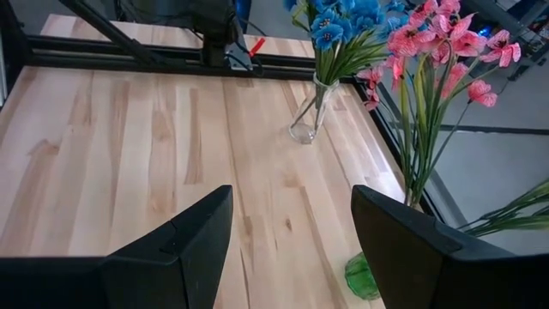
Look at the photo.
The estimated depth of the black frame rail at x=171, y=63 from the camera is 23.5 inches.
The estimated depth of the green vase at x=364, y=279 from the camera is 15.6 inches.
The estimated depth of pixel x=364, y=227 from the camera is 3.7 inches.
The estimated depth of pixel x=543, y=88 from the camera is 122.0 inches.
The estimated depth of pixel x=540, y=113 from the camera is 107.6 inches.
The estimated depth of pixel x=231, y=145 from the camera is 20.6 inches.
